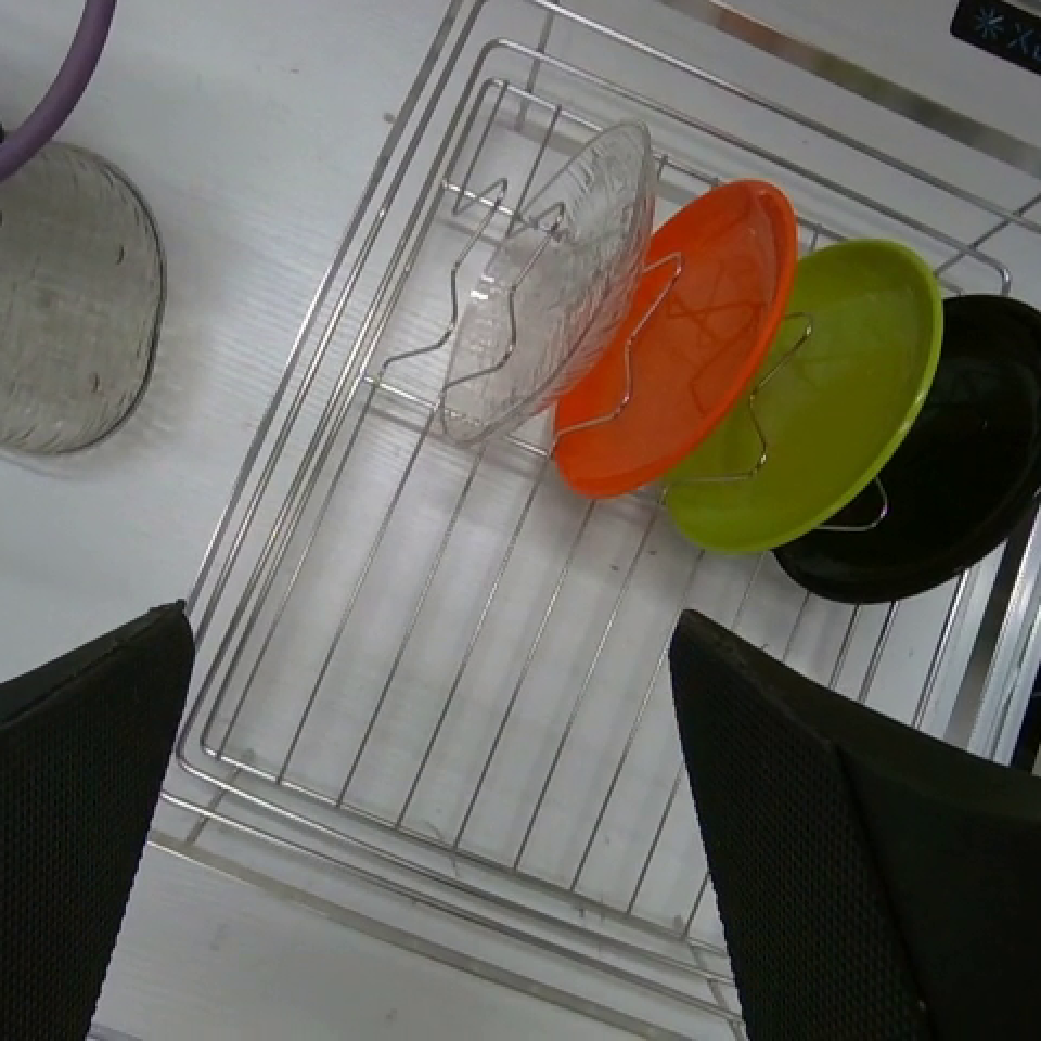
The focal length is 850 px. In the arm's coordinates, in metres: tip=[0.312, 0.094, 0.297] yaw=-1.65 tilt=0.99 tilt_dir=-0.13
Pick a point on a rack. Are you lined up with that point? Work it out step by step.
Rack: pixel (421, 586)
Spot straight below the gripper: (407, 623)
Gap right in the picture ≈ 0.007 m
Gap up in the picture ≈ 0.020 m
Picture right, in the arm's axes = (cos(yaw), sin(yaw)) = (cos(-1.65), sin(-1.65)) = (-0.079, -0.997)
Picture up, in the arm's axes = (-sin(yaw), cos(yaw)) = (0.997, -0.079)
Move = gap right × picture right + gap up × picture up = 0.007 × (-0.079, -0.997) + 0.020 × (0.997, -0.079) = (0.019, -0.009) m
New position = tip + move = (0.312, 0.094) + (0.019, -0.009) = (0.331, 0.085) m
Length of the move = √(0.019² + (-0.009)²) = 0.021 m
Lined up (within 0.02 m)? 0.021 ≥ 0.02, so no
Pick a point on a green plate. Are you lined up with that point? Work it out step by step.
Green plate: pixel (823, 391)
Spot straight below the gripper: (407, 623)
Gap right in the picture ≈ 0.172 m
Gap up in the picture ≈ 0.099 m
Picture right, in the arm's axes = (cos(yaw), sin(yaw)) = (cos(-1.65), sin(-1.65)) = (-0.079, -0.997)
Picture up, in the arm's axes = (-sin(yaw), cos(yaw)) = (0.997, -0.079)
Move = gap right × picture right + gap up × picture up = 0.172 × (-0.079, -0.997) + 0.099 × (0.997, -0.079) = (0.085, -0.179) m
New position = tip + move = (0.312, 0.094) + (0.085, -0.179) = (0.397, -0.085) m
Length of the move = √(0.085² + (-0.179)²) = 0.198 m
Lined up (within 0.02 m)? 0.198 ≥ 0.02, so no
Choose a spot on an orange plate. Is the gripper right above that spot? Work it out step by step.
Orange plate: pixel (692, 326)
Spot straight below the gripper: (407, 623)
Gap right in the picture ≈ 0.117 m
Gap up in the picture ≈ 0.128 m
Picture right, in the arm's axes = (cos(yaw), sin(yaw)) = (cos(-1.65), sin(-1.65)) = (-0.079, -0.997)
Picture up, in the arm's axes = (-sin(yaw), cos(yaw)) = (0.997, -0.079)
Move = gap right × picture right + gap up × picture up = 0.117 × (-0.079, -0.997) + 0.128 × (0.997, -0.079) = (0.118, -0.127) m
New position = tip + move = (0.312, 0.094) + (0.118, -0.127) = (0.430, -0.033) m
Length of the move = √(0.118² + (-0.127)²) = 0.173 m
Lined up (within 0.02 m)? 0.173 ≥ 0.02, so no
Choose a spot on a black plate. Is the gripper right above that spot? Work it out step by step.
Black plate: pixel (953, 456)
Spot straight below the gripper: (407, 623)
Gap right in the picture ≈ 0.222 m
Gap up in the picture ≈ 0.071 m
Picture right, in the arm's axes = (cos(yaw), sin(yaw)) = (cos(-1.65), sin(-1.65)) = (-0.079, -0.997)
Picture up, in the arm's axes = (-sin(yaw), cos(yaw)) = (0.997, -0.079)
Move = gap right × picture right + gap up × picture up = 0.222 × (-0.079, -0.997) + 0.071 × (0.997, -0.079) = (0.053, -0.227) m
New position = tip + move = (0.312, 0.094) + (0.053, -0.227) = (0.365, -0.133) m
Length of the move = √(0.053² + (-0.227)²) = 0.233 m
Lined up (within 0.02 m)? 0.233 ≥ 0.02, so no
